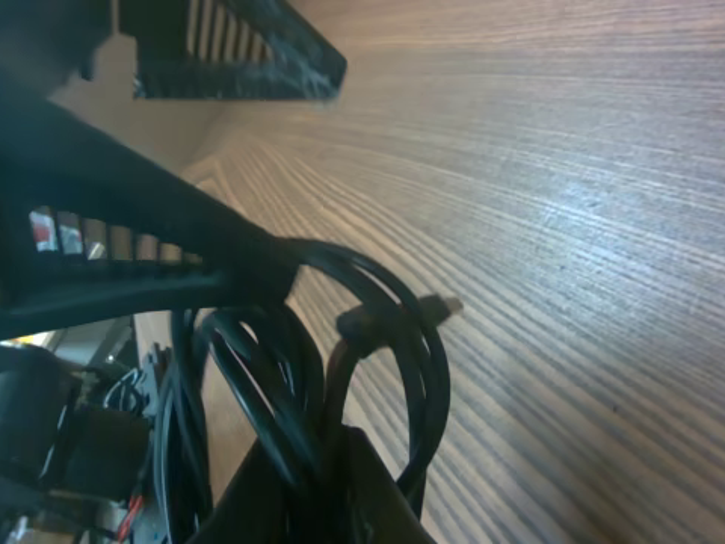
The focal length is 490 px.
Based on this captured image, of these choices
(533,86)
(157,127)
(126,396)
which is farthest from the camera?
(157,127)

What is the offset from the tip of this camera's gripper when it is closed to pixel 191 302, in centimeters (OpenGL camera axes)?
(-2.7, 2.8, -0.4)

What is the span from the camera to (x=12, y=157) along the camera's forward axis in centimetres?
6.6

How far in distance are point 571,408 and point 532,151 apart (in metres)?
0.13

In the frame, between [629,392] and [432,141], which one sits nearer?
[629,392]

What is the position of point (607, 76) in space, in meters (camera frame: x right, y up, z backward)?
(0.115, 0.093, -0.241)

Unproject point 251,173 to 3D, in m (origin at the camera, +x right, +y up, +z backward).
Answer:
(-0.127, 0.112, -0.546)

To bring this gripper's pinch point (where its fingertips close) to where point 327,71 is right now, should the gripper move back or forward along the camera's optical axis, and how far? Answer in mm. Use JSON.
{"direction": "forward", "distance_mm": 66}

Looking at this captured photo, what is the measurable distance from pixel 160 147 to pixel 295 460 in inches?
31.45

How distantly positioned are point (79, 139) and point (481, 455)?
0.603 feet

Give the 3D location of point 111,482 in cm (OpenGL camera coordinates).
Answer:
(-16.9, -14.1, -31.2)

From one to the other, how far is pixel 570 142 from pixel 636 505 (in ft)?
0.51

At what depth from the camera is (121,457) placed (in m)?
0.32

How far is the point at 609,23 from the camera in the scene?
0.837 ft

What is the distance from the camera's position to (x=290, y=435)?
0.08 metres

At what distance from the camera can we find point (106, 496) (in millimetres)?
309

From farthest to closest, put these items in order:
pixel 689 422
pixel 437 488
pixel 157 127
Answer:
pixel 157 127 → pixel 437 488 → pixel 689 422

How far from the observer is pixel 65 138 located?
0.07 m

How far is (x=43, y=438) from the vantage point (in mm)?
285

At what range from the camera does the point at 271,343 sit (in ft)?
0.33

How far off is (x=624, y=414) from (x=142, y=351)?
0.52 m

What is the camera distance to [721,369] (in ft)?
0.52

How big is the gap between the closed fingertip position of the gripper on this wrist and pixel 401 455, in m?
0.15

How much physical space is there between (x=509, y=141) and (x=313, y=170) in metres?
0.20

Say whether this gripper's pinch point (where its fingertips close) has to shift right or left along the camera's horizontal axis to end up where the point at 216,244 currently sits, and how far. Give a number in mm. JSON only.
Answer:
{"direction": "left", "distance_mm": 18}

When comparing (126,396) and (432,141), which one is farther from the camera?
(126,396)
